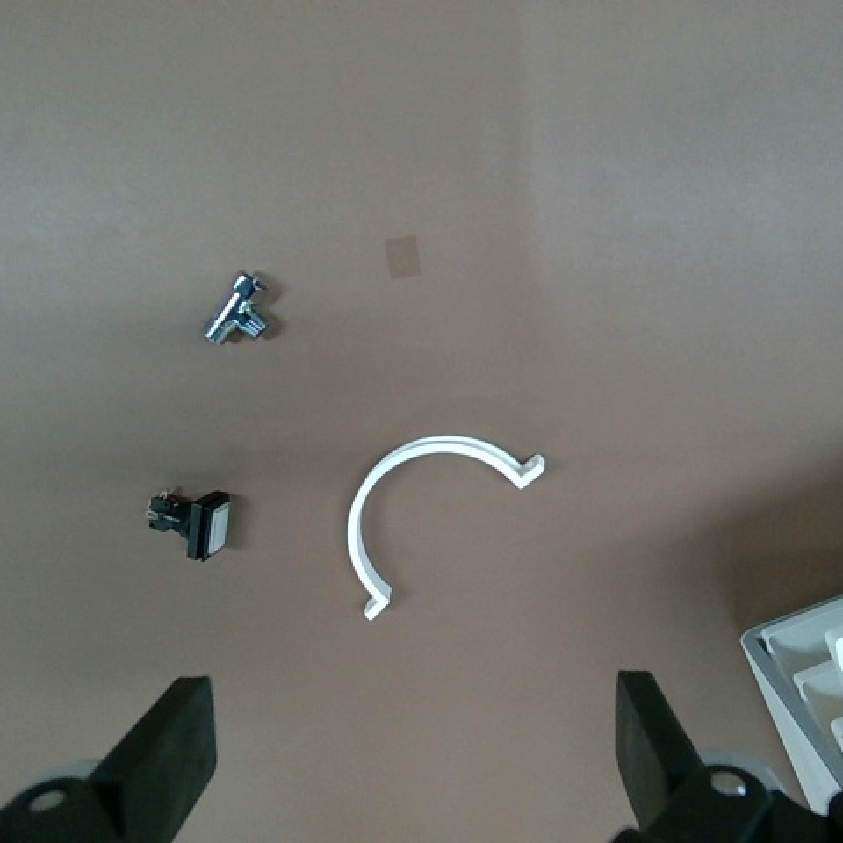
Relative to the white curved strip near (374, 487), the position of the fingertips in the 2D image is lower.
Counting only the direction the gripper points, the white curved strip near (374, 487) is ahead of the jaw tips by 16 inches.
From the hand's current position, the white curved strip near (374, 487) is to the left.
